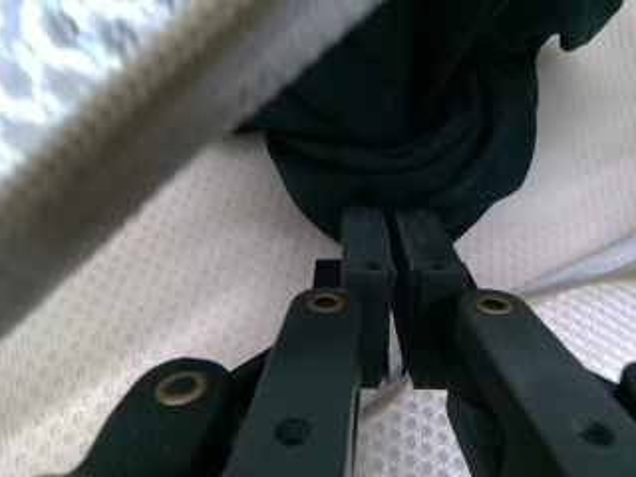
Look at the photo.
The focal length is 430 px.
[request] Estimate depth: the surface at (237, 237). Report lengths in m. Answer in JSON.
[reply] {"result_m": 0.136}
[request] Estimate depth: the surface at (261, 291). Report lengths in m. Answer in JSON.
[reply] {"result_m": 0.129}
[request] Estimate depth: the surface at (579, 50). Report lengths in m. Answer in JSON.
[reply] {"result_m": 0.178}
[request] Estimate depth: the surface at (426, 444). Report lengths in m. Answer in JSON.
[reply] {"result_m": 0.105}
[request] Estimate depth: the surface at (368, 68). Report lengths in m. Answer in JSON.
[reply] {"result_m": 0.078}
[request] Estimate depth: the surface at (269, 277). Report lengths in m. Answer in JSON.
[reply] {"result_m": 0.131}
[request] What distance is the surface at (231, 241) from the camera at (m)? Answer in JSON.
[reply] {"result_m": 0.136}
